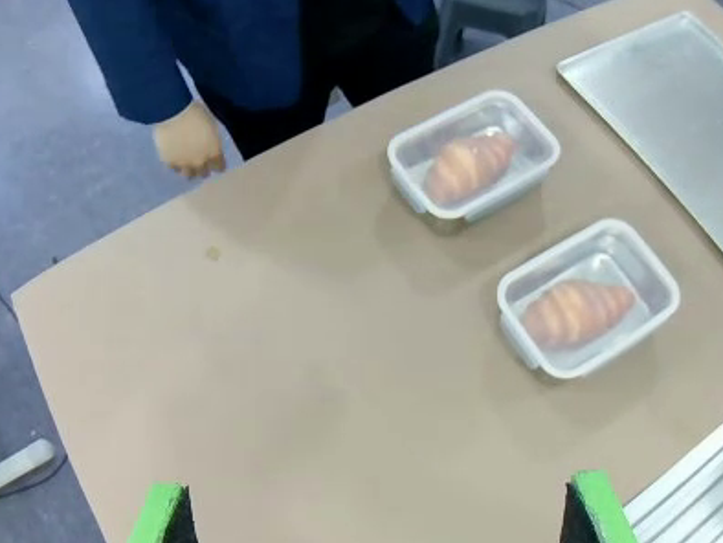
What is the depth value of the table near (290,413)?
~700 millimeters.
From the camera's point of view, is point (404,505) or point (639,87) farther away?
Point (639,87).
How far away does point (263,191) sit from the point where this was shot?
~826 millimeters.
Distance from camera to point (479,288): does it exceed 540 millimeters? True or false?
True.
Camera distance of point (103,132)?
~2032 millimeters.
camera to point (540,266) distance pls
~707 millimeters.
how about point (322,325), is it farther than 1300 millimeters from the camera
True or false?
False.
